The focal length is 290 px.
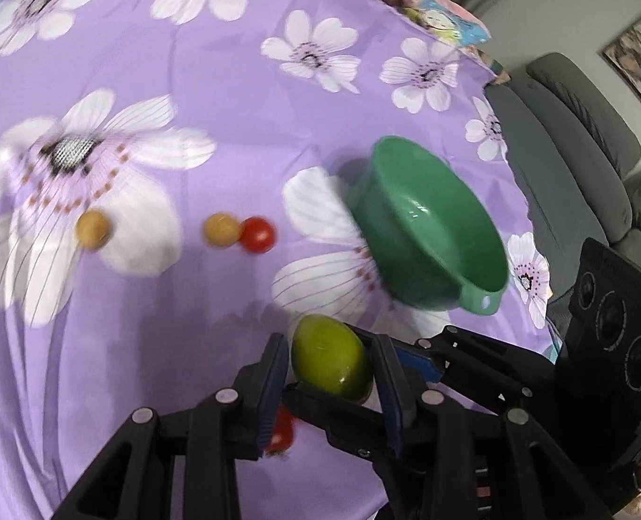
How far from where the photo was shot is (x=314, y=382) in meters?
0.11

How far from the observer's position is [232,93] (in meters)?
0.30

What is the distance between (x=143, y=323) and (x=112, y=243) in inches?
2.44

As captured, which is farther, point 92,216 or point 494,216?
point 494,216

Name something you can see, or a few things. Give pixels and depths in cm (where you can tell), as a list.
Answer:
- red tomato (257,235): 20.6 cm
- green bowl (431,225): 37.4 cm
- green fruit (330,362): 10.7 cm
- grey sofa (582,117)

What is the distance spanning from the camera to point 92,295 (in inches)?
5.43

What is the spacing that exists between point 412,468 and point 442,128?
81.1 centimetres

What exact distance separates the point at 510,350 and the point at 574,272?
0.77 m

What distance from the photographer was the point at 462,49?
528mm

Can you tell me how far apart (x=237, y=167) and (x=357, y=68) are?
53.7cm

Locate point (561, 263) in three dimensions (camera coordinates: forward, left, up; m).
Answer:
(0.593, -0.664, -0.005)

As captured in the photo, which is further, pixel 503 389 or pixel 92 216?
pixel 92 216

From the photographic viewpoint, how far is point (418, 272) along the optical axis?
0.742ft

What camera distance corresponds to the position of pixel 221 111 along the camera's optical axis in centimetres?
27.8

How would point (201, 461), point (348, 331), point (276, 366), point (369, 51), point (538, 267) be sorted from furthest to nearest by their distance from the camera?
point (538, 267)
point (369, 51)
point (348, 331)
point (276, 366)
point (201, 461)

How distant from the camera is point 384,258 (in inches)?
9.60

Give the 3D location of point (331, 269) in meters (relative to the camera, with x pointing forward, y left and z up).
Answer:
(0.232, -0.008, -0.007)

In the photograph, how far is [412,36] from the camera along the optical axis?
0.53 m
